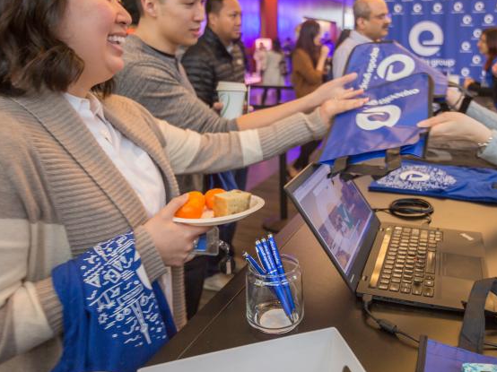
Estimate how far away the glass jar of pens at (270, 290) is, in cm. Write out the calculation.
Edge pixels: (271, 234), (272, 334)
Physical span across the view ≈ 17.8 cm
Apparent span = sqrt((272 - 271)^2 + (334 - 234)^2) = 100 px
Focal length ≈ 470 px
Depth = focal length * physical span / apparent span = 470 * 17.8 / 100 = 83.7 cm
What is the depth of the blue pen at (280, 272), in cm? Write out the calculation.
Edge pixels: (267, 235), (291, 318)
Physical span across the view ≈ 15.3 cm
Apparent span = sqrt((291 - 267)^2 + (318 - 235)^2) = 86 px
Depth = focal length * physical span / apparent span = 470 * 15.3 / 86 = 83.6 cm
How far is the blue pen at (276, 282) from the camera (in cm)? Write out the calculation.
Edge pixels: (264, 237), (291, 321)
Physical span across the view ≈ 15.6 cm
Apparent span = sqrt((291 - 264)^2 + (321 - 237)^2) = 88 px
Depth = focal length * physical span / apparent span = 470 * 15.6 / 88 = 83.3 cm
